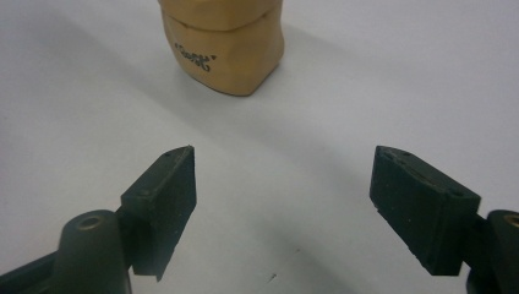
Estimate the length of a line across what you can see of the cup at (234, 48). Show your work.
Real size ~ 7.8 cm
Edge pixels: (171, 48), (283, 48)
Size in pixels = 283 - 171 = 112 px
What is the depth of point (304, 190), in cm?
15.7
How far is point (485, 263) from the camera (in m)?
0.06
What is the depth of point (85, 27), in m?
0.25
